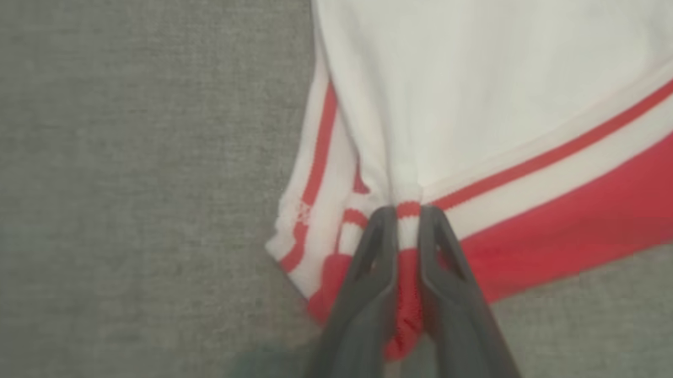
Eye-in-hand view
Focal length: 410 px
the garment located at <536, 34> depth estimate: 12.0 cm
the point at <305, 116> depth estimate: 11.7 cm
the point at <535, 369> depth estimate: 10.0 cm
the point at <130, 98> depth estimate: 12.0 cm
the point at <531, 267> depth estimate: 10.5 cm
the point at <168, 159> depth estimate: 11.5 cm
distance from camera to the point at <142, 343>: 10.3 cm
